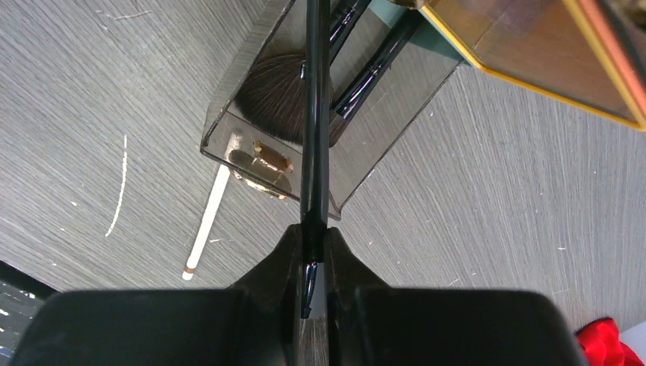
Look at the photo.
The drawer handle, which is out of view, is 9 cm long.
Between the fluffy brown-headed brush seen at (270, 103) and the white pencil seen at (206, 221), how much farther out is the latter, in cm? 5.6
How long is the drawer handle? The drawer handle is 9 cm long.
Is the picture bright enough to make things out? Yes, the scene is well lit and most things are easy to make out.
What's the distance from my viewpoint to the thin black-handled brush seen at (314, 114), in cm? 12.4
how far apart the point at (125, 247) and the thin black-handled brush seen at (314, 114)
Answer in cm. 19.3
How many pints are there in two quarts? Four pints
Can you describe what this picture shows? A gripper is over a grey, streaked surface with a clear container of makeup brushes, a thin white stick and a yellow-edged box nearby.
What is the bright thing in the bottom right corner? Something red, like folded fabric
